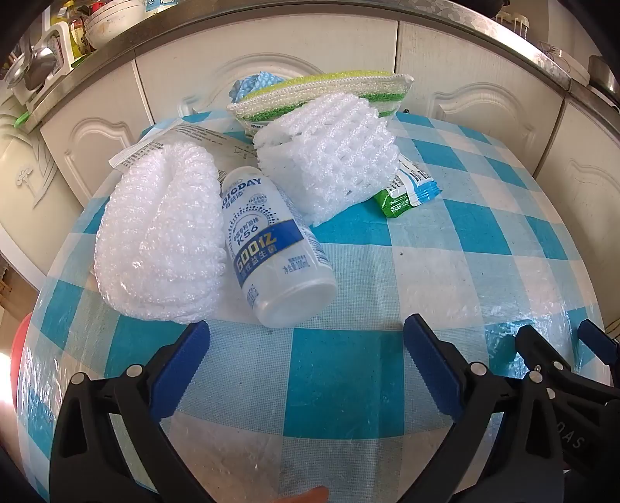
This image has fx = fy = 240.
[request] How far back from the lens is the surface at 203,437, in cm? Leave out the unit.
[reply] 8.0
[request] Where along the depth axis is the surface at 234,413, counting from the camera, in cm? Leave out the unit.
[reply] 8.9
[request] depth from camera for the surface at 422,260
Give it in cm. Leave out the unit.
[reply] 13.8
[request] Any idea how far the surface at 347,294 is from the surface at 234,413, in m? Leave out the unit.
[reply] 0.085
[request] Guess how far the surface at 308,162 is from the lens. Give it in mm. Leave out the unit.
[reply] 109
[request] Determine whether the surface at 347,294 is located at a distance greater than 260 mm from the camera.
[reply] No
